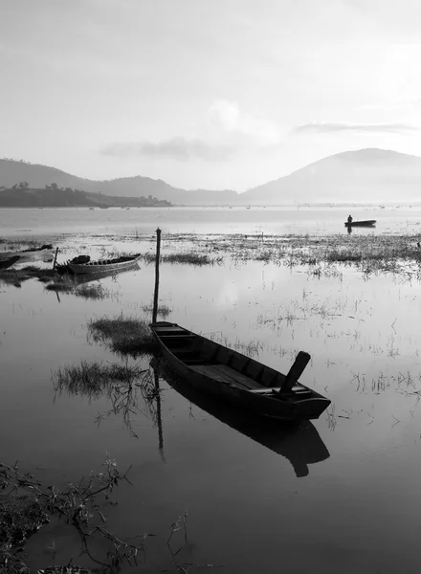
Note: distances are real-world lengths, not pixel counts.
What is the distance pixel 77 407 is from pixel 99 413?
66 centimetres

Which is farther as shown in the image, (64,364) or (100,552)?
(64,364)

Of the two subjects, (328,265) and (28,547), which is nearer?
(28,547)

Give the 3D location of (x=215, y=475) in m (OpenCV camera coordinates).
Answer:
(0.09, 3.06, 7.73)

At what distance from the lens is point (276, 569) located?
5746mm

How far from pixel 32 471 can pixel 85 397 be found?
309 centimetres

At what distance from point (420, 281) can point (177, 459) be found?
20288 millimetres

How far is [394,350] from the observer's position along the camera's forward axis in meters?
13.7

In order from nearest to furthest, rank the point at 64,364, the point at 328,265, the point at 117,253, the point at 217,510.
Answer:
the point at 217,510, the point at 64,364, the point at 328,265, the point at 117,253

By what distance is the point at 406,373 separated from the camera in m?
12.0

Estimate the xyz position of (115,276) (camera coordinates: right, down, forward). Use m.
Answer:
(-5.48, -0.58, 27.45)

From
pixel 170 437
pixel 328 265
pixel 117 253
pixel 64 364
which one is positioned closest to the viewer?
pixel 170 437

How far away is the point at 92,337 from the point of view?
15180mm

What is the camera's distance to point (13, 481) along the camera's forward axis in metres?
7.21

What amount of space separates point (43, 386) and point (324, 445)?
21.6 feet

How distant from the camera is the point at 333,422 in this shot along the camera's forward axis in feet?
31.1

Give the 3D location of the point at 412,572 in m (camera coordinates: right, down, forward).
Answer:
(2.41, 3.40, 5.67)

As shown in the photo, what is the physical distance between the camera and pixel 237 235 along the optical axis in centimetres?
6262

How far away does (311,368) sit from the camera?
490 inches

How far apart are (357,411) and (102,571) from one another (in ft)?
20.4

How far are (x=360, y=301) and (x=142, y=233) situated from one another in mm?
51710

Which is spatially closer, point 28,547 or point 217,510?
point 28,547

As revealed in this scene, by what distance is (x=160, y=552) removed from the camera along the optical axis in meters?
5.94
